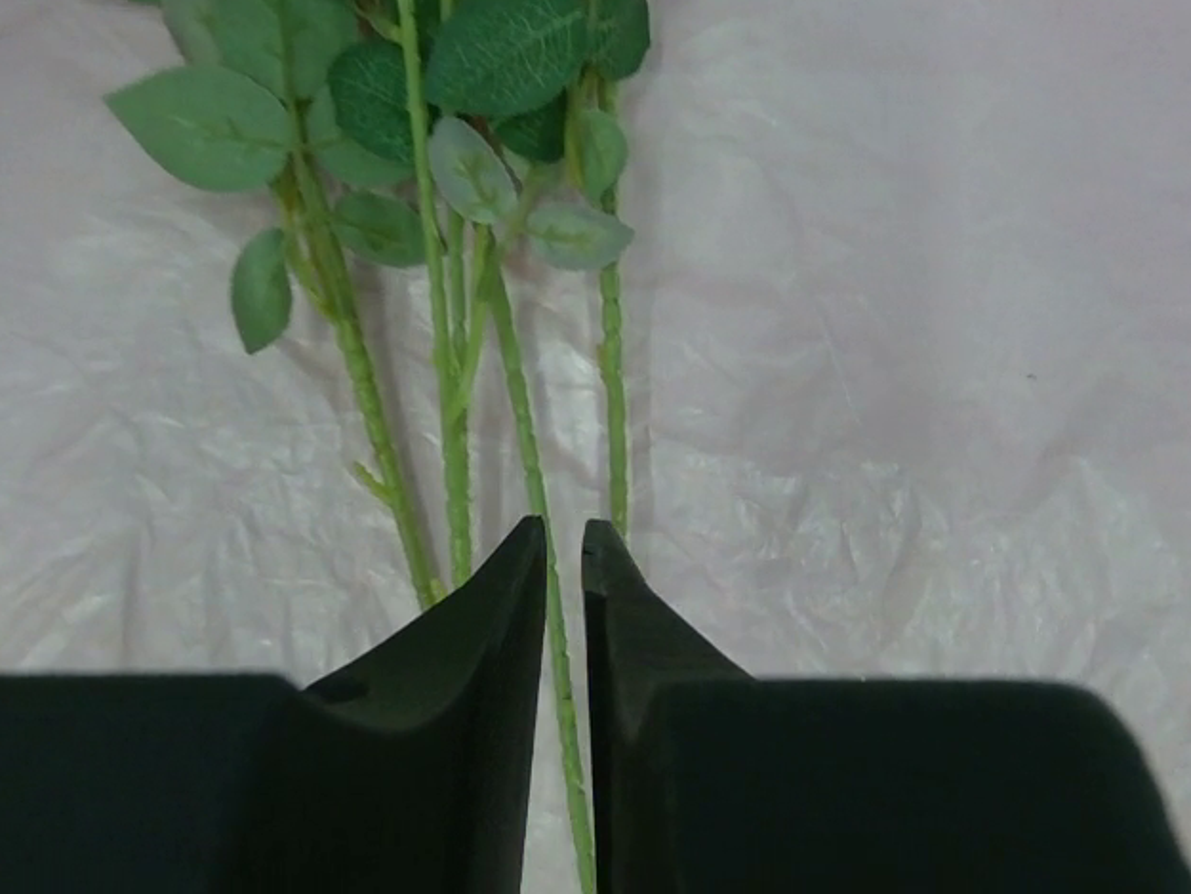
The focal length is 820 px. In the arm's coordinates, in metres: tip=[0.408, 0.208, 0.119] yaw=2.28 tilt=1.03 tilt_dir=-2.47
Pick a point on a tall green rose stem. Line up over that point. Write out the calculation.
Tall green rose stem: pixel (454, 431)
Spot straight below the gripper: (559, 549)
Gap right in the picture: about -0.028 m
Gap up in the picture: about 0.029 m
Picture right, in the arm's axes = (cos(yaw), sin(yaw)) = (cos(2.28), sin(2.28)) = (-0.651, 0.759)
Picture up, in the arm's axes = (-sin(yaw), cos(yaw)) = (-0.759, -0.651)
Move = gap right * picture right + gap up * picture up = -0.028 * (-0.651, 0.759) + 0.029 * (-0.759, -0.651) = (-0.004, -0.040) m
New position = tip + move = (0.408, 0.208) + (-0.004, -0.040) = (0.404, 0.168) m
Distance to move = sqrt((-0.004)^2 + (-0.040)^2) = 0.040 m
Already lined up (within 0.02 m)? 0.040 >= 0.02, so no
